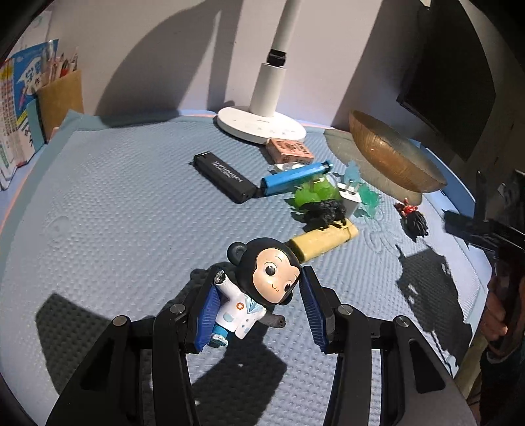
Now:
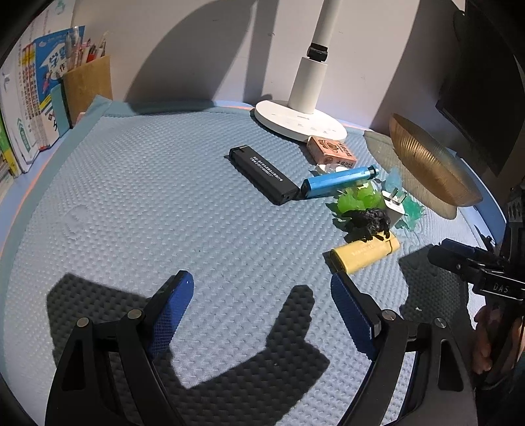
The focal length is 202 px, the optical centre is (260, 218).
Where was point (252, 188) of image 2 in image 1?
[215, 190]
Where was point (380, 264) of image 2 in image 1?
[340, 250]
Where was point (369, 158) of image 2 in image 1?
[329, 154]
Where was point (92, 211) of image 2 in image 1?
[73, 221]
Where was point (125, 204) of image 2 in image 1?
[102, 213]
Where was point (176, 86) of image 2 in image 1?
[143, 97]
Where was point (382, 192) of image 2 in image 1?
[337, 184]
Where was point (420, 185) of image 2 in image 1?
[381, 175]
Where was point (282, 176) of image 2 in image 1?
[242, 177]
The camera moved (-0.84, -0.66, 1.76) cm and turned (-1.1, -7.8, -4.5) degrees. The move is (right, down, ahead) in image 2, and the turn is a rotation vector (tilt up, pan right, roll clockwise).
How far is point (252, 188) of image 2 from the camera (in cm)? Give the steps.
Same point in image 1: (215, 190)
Lens distortion: small
With the camera's turn undone = (215, 190) rotated by (1.1, 7.8, 4.5) degrees = (245, 184)
Shift in x = 245 − 252 = -7 px, too small to triangulate
Depth ≈ 18.3 cm
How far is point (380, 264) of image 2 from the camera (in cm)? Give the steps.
Same point in image 1: (340, 250)
Lens distortion: too large to triangulate
Depth ≈ 15.4 cm
